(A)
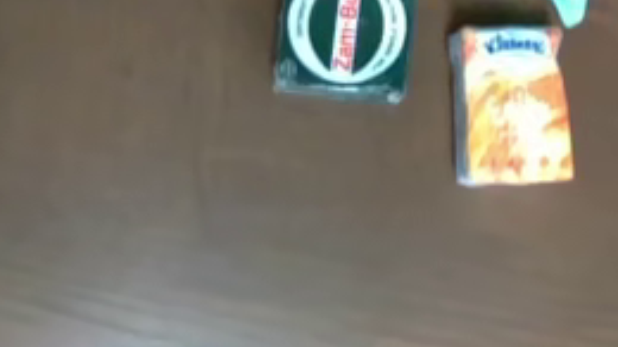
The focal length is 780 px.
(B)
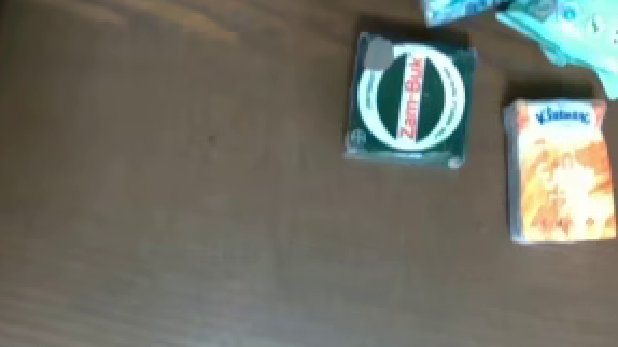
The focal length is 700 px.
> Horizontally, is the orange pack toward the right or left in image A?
right
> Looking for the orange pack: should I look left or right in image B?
right
